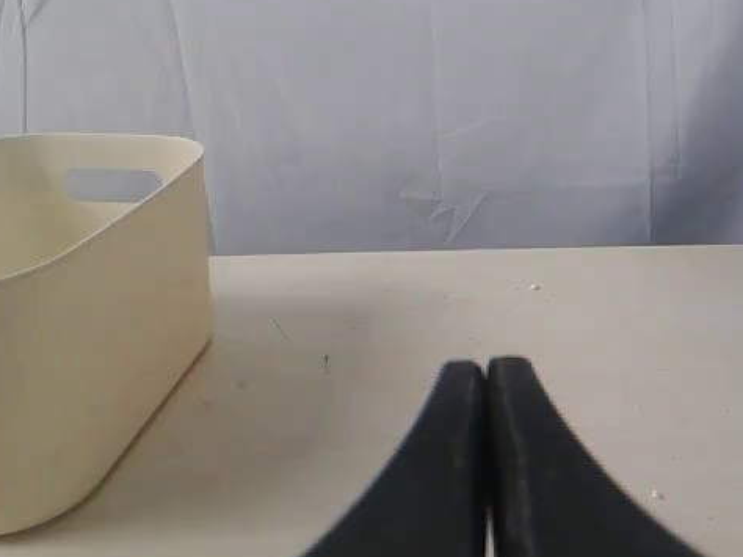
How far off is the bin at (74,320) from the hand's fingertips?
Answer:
It's 320 mm.
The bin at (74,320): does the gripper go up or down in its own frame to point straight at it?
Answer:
Shift down.
